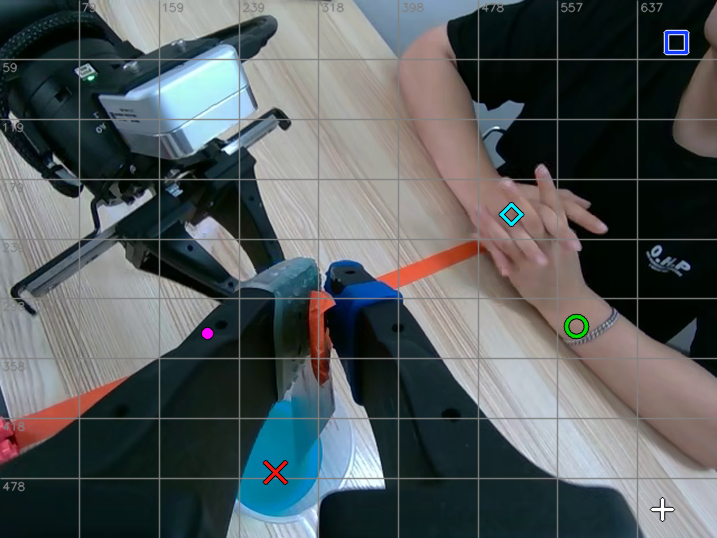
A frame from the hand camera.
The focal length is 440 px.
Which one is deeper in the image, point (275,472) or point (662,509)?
point (662,509)
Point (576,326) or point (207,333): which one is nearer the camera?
point (207,333)
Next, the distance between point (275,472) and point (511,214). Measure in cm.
35.5 cm
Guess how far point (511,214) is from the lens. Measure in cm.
49.1 cm
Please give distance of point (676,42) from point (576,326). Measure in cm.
32.8 cm
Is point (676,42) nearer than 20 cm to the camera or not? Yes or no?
no
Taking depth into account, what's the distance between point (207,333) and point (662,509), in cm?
56.0 cm
